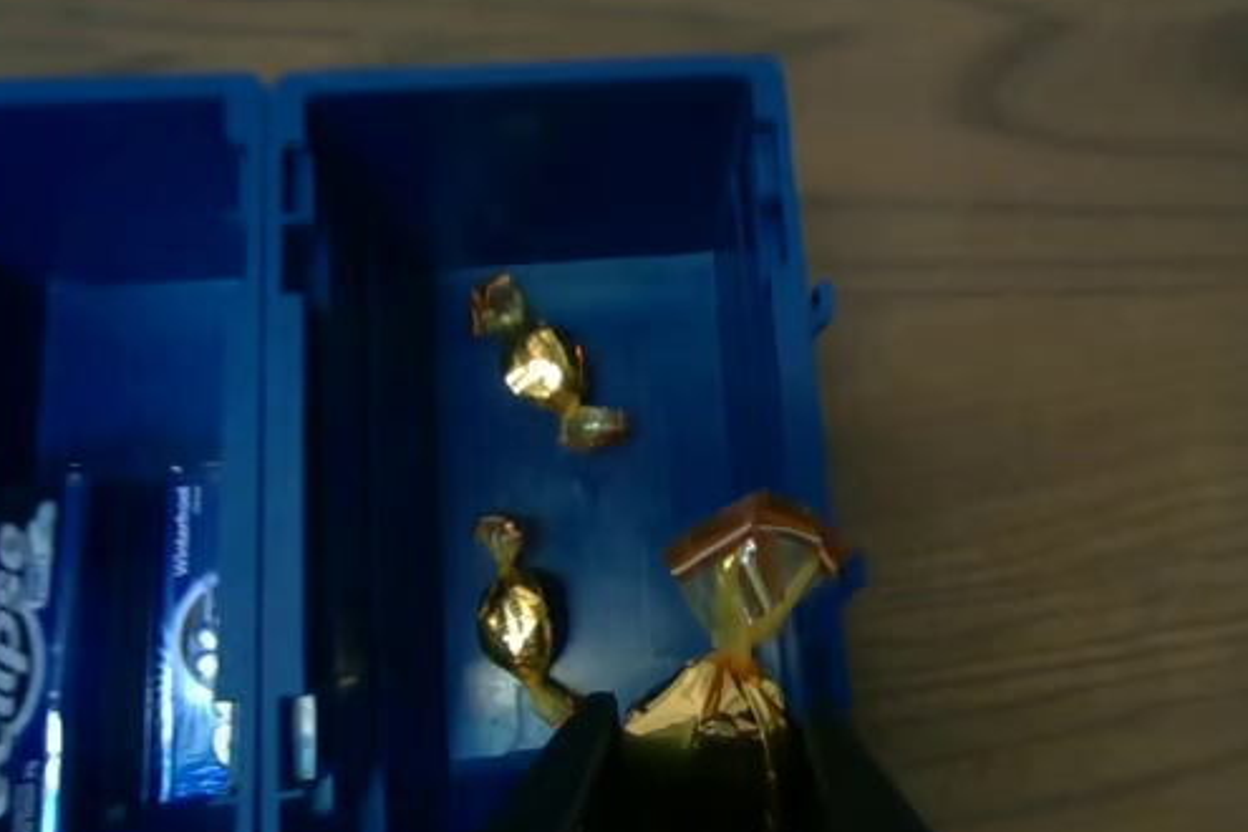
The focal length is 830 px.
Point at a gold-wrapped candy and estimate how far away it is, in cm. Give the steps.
Pixel: (543, 359)
Opposite edges: (471, 294), (617, 441)
Size in the image = sqrt((617 - 471)**2 + (441 - 294)**2) = 207 px
True size ~ 5.8 cm
Depth = focal length * true size / size in the image = 830 * 5.8 / 207 = 23.3 cm
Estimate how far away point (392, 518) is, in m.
0.183
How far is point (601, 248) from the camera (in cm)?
22.9
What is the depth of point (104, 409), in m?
0.213
